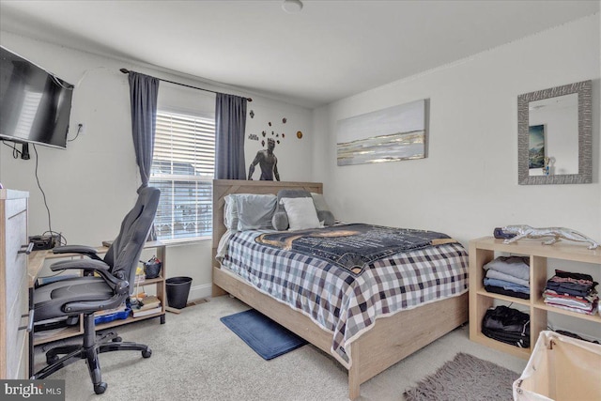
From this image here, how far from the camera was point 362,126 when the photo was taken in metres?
3.78

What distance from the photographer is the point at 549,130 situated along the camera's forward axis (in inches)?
91.8

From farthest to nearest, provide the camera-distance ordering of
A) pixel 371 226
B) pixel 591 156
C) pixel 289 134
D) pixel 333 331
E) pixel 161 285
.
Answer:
pixel 289 134 → pixel 371 226 → pixel 161 285 → pixel 591 156 → pixel 333 331

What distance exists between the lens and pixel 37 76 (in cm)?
213

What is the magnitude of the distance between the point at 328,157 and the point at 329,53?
69.7 inches

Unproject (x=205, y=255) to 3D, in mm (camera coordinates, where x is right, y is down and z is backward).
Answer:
(-1111, 646, -3410)

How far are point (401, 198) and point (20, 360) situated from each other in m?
3.25

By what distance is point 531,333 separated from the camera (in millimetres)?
2053

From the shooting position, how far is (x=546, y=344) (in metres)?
1.49

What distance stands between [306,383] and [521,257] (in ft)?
6.39

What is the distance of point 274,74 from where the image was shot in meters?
3.20

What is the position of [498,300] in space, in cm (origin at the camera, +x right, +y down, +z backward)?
(178, 91, -263)

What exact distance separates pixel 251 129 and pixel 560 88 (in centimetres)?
308

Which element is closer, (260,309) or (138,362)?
(138,362)

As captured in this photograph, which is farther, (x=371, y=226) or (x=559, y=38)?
(x=371, y=226)

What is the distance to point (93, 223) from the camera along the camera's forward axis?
2.71 m

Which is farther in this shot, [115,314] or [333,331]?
[115,314]

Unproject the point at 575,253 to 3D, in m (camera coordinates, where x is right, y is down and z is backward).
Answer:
(1.75, 0.33, -1.86)

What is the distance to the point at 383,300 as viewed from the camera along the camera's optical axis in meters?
1.78

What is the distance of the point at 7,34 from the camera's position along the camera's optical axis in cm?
235

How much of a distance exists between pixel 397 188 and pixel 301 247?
172 cm

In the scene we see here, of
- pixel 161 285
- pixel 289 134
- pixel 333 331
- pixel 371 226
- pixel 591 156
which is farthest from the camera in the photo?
pixel 289 134

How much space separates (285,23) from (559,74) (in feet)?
7.13
